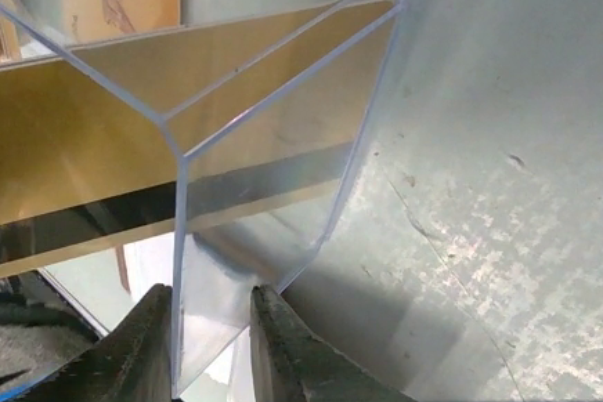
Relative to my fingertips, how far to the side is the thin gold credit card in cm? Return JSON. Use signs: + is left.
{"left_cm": 3.0}
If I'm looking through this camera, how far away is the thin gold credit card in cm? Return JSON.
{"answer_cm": 11.4}
